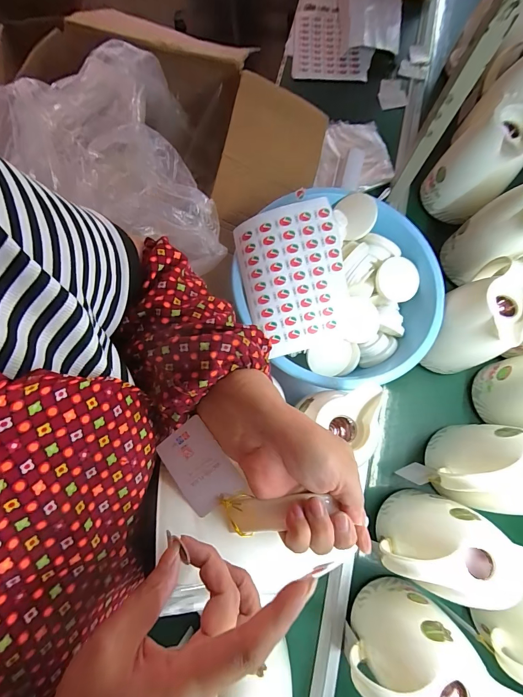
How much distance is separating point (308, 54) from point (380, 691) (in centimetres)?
115.3

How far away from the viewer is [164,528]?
25.3 cm

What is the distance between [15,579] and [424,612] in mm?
552

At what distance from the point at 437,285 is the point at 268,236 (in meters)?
0.313

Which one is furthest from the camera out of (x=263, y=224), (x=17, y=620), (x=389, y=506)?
(x=389, y=506)

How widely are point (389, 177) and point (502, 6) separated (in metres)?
0.314

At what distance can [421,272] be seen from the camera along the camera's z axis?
2.035ft

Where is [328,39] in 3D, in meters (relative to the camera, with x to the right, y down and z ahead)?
(0.143, -0.686, 0.803)

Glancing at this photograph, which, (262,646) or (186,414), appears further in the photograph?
(186,414)

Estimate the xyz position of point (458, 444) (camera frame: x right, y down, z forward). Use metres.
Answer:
(0.345, 0.178, 0.596)

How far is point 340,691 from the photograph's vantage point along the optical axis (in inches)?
22.31

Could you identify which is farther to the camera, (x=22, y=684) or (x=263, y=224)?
(x=263, y=224)

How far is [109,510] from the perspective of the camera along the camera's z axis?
0.766 ft

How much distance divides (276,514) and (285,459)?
5.2 centimetres

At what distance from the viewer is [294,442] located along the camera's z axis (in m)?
0.231

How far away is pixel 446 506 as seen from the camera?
50.9 cm

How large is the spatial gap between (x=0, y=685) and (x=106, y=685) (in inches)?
3.43

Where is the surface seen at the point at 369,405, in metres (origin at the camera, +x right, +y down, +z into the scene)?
(0.154, 0.088, 0.484)

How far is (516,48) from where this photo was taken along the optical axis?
0.726 m

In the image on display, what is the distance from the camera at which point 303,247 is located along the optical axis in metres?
0.540

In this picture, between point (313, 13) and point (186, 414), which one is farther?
point (313, 13)

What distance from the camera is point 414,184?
2.430 feet

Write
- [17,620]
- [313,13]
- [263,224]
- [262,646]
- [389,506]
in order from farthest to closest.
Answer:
[313,13]
[389,506]
[263,224]
[17,620]
[262,646]
